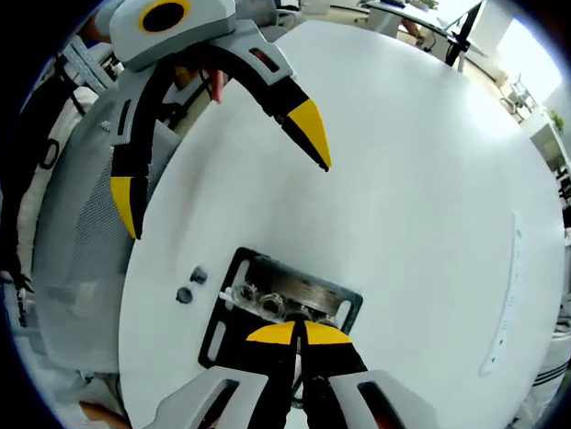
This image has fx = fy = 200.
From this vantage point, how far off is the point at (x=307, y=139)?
4.7 inches.
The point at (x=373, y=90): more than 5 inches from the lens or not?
Yep.
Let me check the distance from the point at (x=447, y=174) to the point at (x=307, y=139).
8.9 inches.
